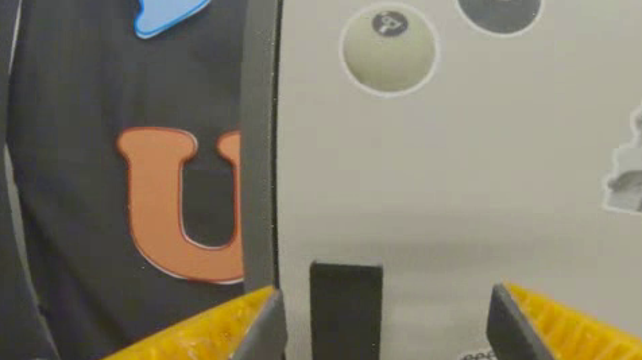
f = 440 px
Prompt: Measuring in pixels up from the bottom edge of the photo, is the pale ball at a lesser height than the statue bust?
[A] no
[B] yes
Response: A

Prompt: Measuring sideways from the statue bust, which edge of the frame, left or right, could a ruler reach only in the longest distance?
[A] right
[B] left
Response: B

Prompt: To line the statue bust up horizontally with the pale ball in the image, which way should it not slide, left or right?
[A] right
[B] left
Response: A

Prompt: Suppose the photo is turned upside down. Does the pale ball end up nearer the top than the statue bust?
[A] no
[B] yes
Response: A

